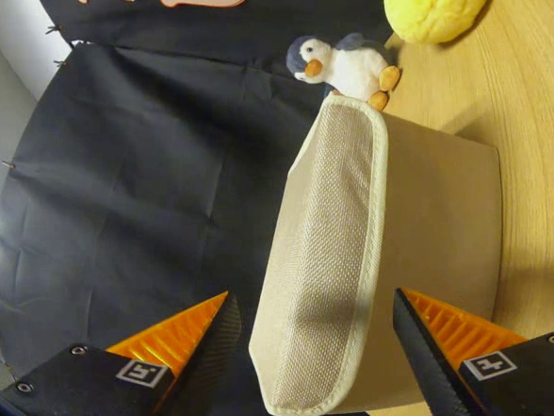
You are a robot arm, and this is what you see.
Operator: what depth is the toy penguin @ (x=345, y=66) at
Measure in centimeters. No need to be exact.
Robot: The toy penguin @ (x=345, y=66) sits about 50 centimeters away.
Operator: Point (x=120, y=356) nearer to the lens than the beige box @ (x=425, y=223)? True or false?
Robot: true
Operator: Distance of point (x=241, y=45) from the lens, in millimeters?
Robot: 895 millimeters.
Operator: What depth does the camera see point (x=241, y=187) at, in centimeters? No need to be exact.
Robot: It's about 102 centimeters away.
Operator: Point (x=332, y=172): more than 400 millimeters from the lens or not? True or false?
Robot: false
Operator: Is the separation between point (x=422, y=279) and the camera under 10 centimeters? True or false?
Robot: false
